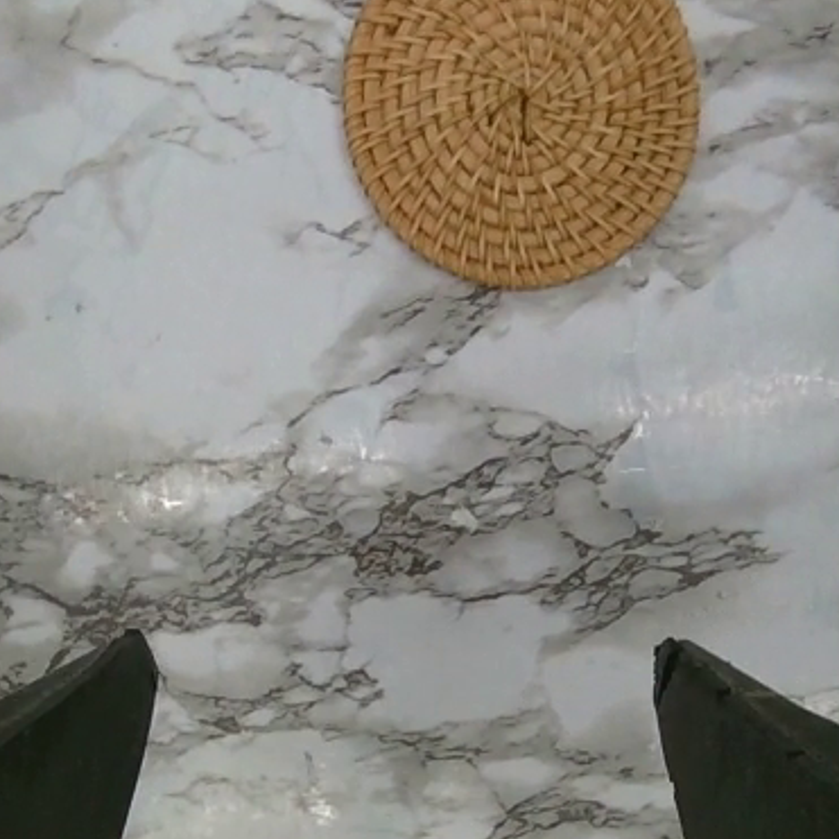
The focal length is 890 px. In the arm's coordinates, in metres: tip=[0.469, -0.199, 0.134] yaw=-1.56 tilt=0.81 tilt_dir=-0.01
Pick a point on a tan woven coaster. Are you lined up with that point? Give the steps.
Tan woven coaster: pixel (521, 125)
Spot straight below the gripper: (413, 588)
Gap right in the image ≈ 0.030 m
Gap up in the image ≈ 0.128 m
Image right, in the arm's axes = (cos(yaw), sin(yaw)) = (cos(-1.56), sin(-1.56)) = (0.011, -1.000)
Image up, in the arm's axes = (-sin(yaw), cos(yaw)) = (1.000, 0.011)
Move = gap right · image right + gap up · image up = 0.030 · (0.011, -1.000) + 0.128 · (1.000, 0.011) = (0.128, -0.029) m
New position = tip + move = (0.469, -0.199) + (0.128, -0.029) = (0.597, -0.228) m
Length of the move = √(0.128² + (-0.029)²) = 0.131 m
Lined up (within 0.02 m)? 0.131 ≥ 0.02, so no
